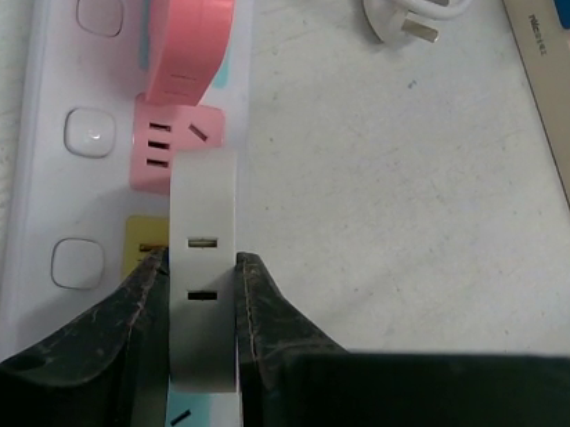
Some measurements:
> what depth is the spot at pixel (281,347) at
Around 0.08 meters.
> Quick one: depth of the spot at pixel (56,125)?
Around 0.18 meters.
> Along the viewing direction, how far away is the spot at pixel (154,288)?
Around 0.11 meters.
